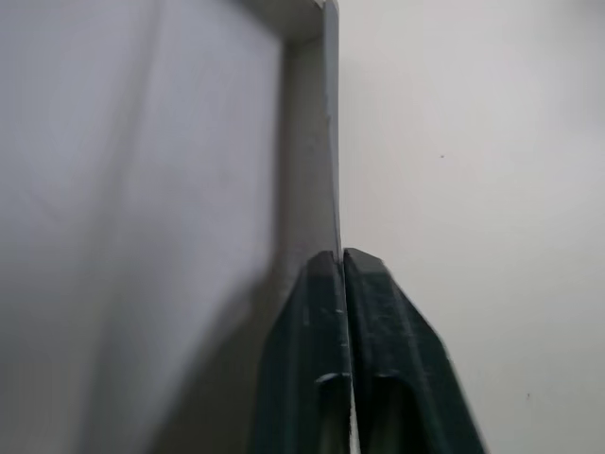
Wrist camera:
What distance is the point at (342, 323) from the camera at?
6.7 centimetres
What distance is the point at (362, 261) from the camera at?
8.5 centimetres
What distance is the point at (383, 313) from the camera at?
6.9 centimetres
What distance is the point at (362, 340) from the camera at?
6.6 centimetres
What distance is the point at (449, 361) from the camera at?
6.2 centimetres
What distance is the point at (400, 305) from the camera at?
7.0 centimetres
